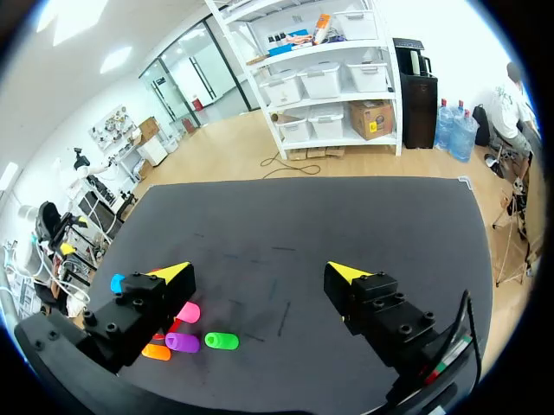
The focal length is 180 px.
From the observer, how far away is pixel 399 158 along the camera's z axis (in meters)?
1.188

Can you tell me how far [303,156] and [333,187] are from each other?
52.46 inches

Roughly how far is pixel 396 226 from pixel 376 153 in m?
1.381

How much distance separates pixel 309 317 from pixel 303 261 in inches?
3.73

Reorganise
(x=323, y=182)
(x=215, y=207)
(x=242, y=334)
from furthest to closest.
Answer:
(x=215, y=207) → (x=323, y=182) → (x=242, y=334)

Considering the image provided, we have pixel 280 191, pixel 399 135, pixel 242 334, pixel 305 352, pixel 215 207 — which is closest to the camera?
pixel 305 352

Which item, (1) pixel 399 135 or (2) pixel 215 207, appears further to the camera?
(1) pixel 399 135

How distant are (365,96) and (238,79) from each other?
9.141ft

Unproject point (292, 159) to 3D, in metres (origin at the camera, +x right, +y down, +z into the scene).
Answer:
(0.249, -0.402, 1.696)

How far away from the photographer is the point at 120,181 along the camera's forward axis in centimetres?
308.8

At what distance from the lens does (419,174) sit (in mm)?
1021

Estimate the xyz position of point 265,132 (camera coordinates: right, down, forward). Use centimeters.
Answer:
(-0.8, -93.5, 235.3)

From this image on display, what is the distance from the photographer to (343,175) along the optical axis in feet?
4.398

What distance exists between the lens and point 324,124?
1319 mm

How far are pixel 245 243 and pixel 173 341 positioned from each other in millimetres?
234

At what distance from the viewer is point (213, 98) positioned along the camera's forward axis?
3.368 m

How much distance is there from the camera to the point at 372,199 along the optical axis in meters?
0.305

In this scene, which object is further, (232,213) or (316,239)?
(232,213)

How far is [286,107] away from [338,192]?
1192mm

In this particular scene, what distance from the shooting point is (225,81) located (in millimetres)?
2987

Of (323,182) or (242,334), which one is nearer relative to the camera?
(242,334)

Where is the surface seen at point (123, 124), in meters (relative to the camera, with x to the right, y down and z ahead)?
(-3.220, -1.763, 2.919)

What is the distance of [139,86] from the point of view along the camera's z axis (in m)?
2.960
